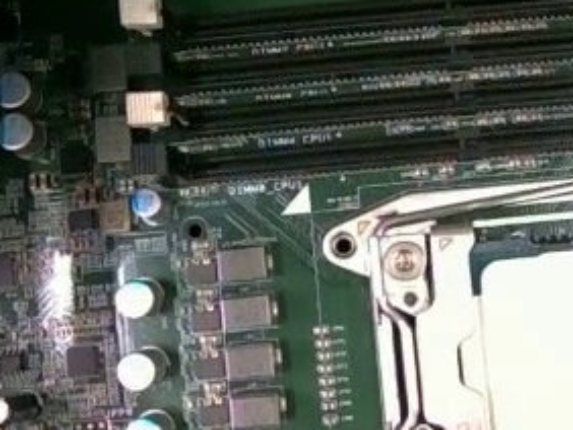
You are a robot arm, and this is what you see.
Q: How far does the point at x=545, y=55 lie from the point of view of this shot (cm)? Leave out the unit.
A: 17.2
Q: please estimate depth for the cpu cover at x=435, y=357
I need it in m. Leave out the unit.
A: 0.165
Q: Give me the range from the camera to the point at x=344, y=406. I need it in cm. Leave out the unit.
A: 17.2
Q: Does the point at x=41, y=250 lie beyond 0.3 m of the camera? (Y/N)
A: N
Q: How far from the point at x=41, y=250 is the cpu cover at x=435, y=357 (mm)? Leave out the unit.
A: 88
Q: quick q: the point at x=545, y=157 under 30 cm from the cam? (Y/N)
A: Y
